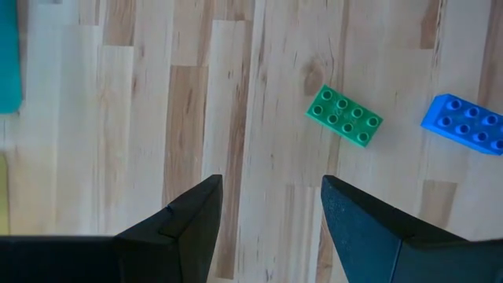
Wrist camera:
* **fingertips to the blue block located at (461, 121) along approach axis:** 0.122 m
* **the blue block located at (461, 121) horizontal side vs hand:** right
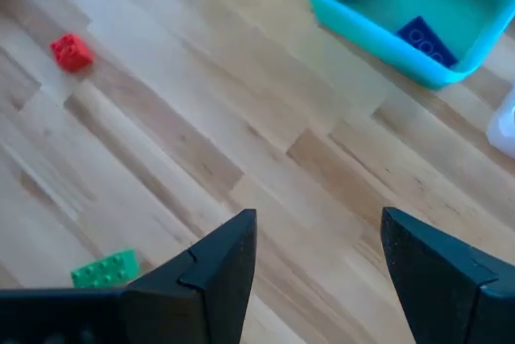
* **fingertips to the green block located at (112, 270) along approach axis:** 0.183 m
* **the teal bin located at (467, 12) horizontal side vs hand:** right
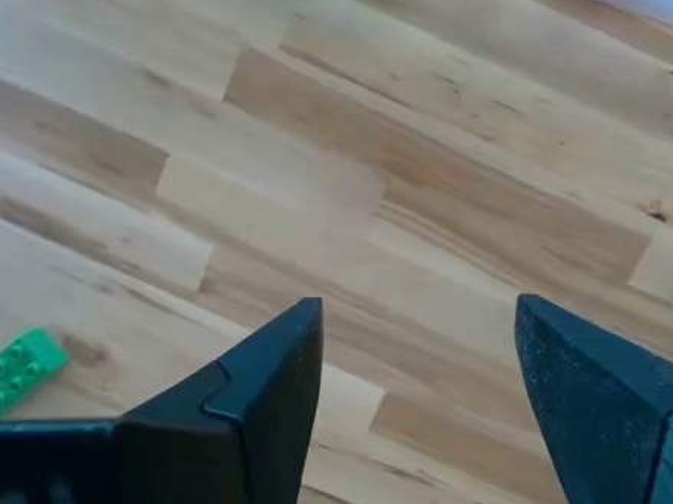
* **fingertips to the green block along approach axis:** 0.179 m
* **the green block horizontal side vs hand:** left
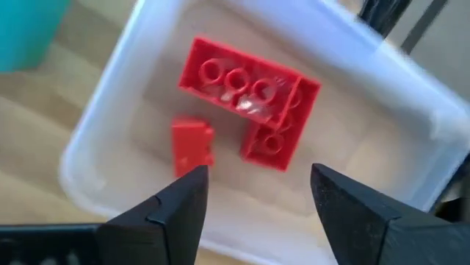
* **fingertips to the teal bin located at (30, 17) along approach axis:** 0.039 m
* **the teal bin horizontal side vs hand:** left
